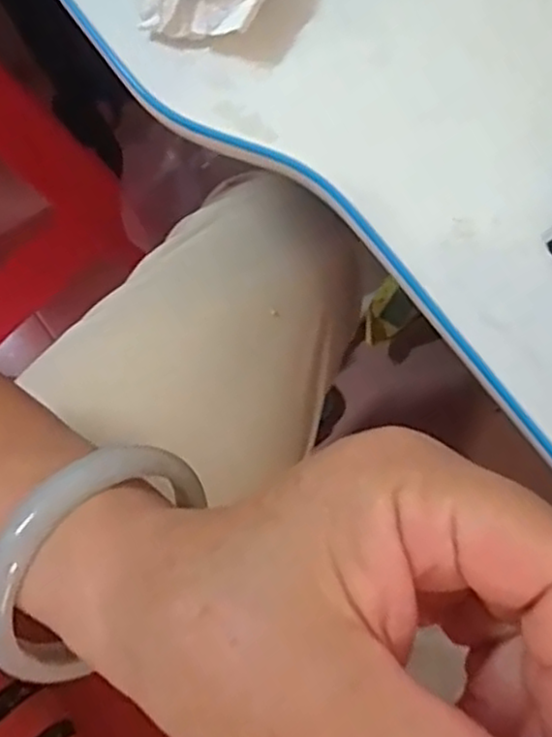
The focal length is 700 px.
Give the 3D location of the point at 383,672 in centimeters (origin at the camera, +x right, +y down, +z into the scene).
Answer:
(2.1, 5.6, 14.1)

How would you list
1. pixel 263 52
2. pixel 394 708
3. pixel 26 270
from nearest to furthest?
1. pixel 394 708
2. pixel 263 52
3. pixel 26 270

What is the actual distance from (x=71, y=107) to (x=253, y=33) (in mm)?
616

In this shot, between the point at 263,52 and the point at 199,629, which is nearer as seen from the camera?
the point at 199,629

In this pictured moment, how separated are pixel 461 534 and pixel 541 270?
18.6 cm

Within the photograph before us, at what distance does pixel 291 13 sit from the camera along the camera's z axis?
31.9cm

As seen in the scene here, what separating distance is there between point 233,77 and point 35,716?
0.870 feet

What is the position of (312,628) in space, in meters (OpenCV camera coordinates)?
(0.008, 0.049, 0.144)

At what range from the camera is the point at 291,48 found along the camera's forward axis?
31.7 cm

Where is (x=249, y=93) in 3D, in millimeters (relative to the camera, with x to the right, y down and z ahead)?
(-12, -129, 316)

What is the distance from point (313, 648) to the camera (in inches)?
5.63

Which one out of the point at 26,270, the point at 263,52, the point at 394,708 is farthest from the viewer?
the point at 26,270

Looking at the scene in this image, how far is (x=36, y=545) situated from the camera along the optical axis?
0.644 feet

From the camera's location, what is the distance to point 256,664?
145 mm

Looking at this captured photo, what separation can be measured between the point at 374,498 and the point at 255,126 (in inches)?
8.54

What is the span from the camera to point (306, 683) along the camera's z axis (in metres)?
0.14

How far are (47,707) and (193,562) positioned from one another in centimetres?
14.6

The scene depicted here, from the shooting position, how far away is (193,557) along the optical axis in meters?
0.16

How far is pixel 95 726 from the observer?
277 millimetres

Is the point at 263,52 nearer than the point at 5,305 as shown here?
Yes

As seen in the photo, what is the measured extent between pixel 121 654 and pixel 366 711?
0.06m

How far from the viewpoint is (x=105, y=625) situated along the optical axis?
17.1 cm

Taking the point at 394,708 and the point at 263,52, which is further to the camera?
the point at 263,52
